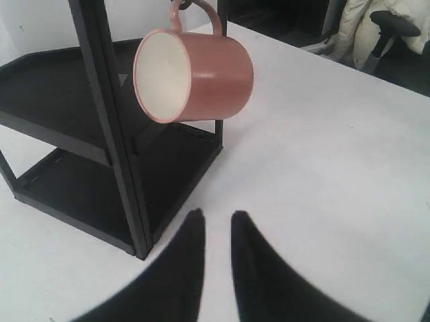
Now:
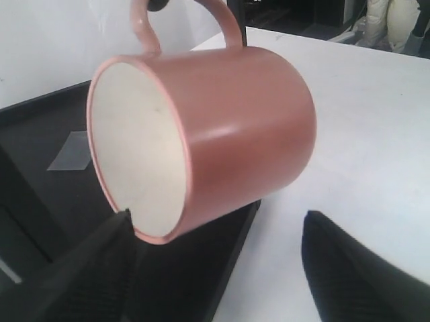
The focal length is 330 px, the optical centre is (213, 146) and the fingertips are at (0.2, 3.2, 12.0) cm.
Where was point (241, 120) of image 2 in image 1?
[217, 73]
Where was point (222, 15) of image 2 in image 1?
[211, 12]
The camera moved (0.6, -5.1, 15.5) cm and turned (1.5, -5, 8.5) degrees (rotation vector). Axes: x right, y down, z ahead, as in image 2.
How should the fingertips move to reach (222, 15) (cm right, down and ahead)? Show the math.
Match in image 1: (211, 12)
Lens distortion: small, but the shift is too small to rely on once the turn is undone
Depth ~ 17.0 cm
Right of the camera = (x - centre x) * depth / focal length = (222 - 213) * 17.0 / 330 = 0.5 cm
Down from the camera = (y - centre y) * depth / focal length = (15 - 146) * 17.0 / 330 = -6.7 cm
From the fingertips = (right, down, depth) - fingertips = (0.5, -6.7, 17.0) - (0.2, 3.2, 12.0) = (0.3, -9.9, 5.0) cm
If I closed now, would that point be between the fingertips? no
